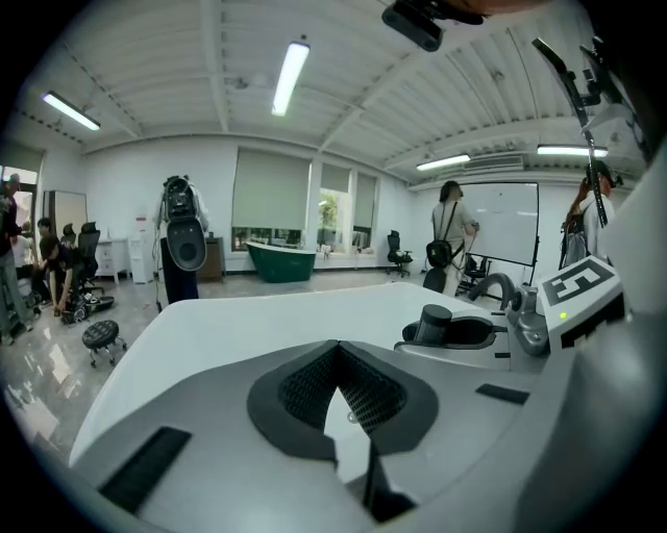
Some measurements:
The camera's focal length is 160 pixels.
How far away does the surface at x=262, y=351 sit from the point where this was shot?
about 1.3 ft
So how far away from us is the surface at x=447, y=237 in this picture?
about 4.5 ft
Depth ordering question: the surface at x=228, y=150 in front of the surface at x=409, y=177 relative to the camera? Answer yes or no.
yes
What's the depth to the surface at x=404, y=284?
about 3.6 ft
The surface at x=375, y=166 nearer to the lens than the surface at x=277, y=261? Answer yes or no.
no
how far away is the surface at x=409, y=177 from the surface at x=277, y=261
about 13.6 ft
